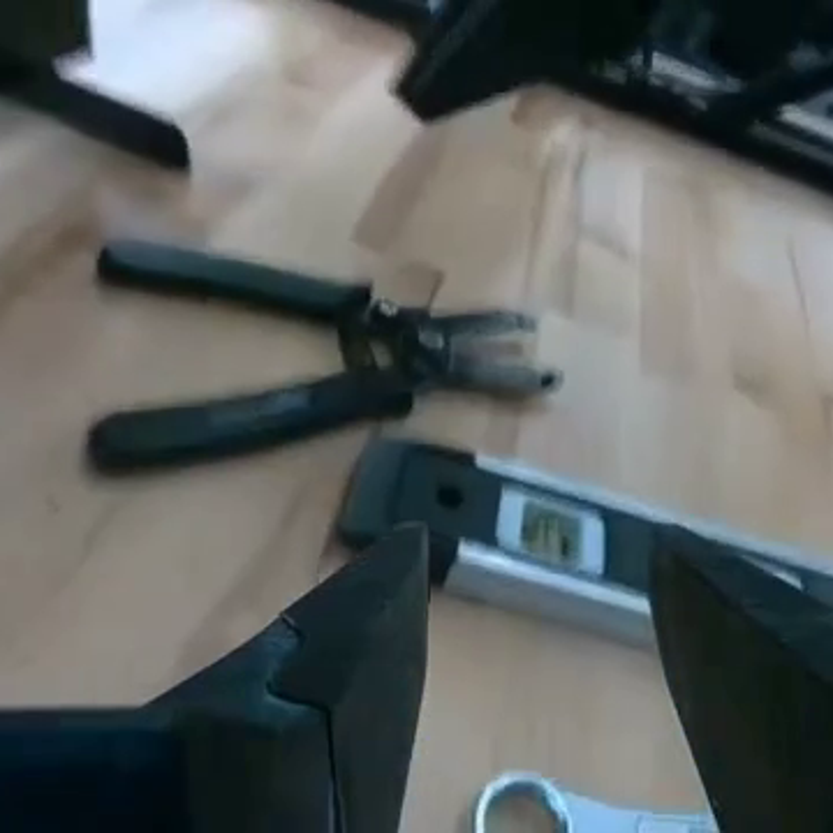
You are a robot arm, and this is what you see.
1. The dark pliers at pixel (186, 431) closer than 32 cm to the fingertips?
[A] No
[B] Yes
B
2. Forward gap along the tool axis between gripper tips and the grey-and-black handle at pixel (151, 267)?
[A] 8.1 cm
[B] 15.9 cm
B
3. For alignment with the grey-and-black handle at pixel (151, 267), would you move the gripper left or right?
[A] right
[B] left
B
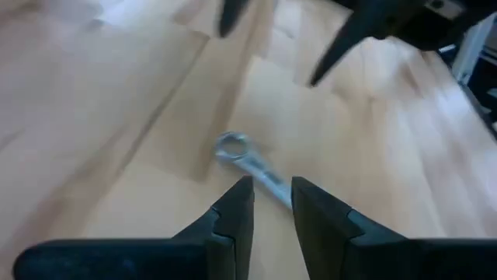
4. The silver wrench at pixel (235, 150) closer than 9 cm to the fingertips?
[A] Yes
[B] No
A
